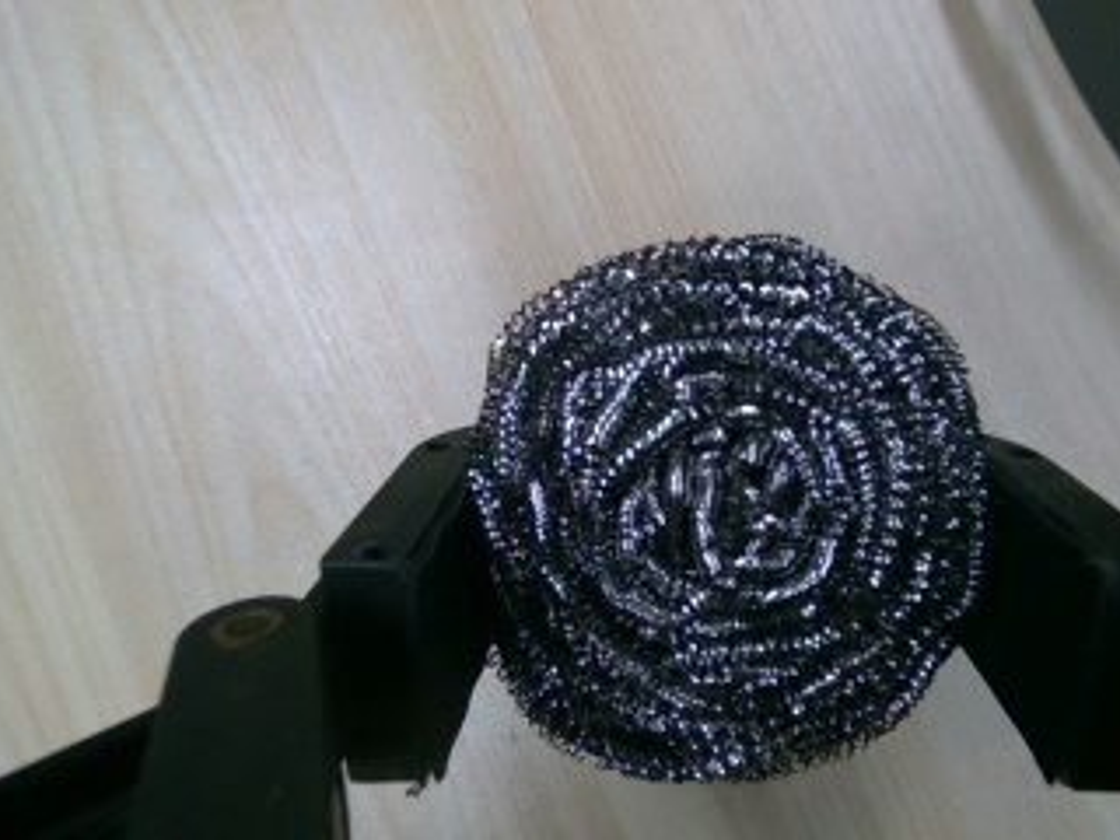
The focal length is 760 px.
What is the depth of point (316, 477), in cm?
14.0
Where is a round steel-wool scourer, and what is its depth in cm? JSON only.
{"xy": [729, 470], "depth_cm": 7.5}
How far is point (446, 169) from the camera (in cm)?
14.0
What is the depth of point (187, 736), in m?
0.052
